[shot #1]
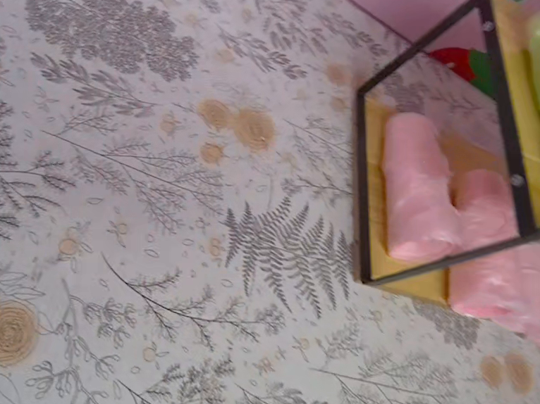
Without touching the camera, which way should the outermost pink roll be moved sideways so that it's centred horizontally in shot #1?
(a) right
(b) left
b
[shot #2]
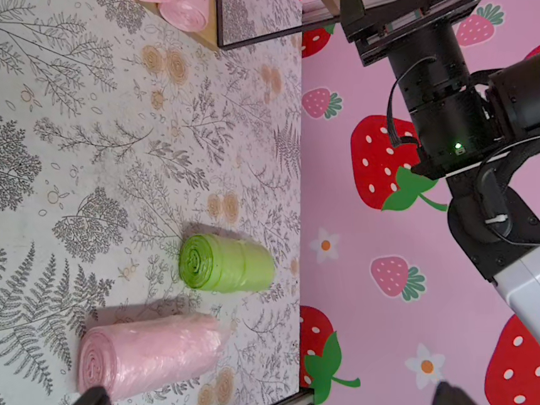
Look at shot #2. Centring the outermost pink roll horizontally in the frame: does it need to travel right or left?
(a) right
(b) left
a
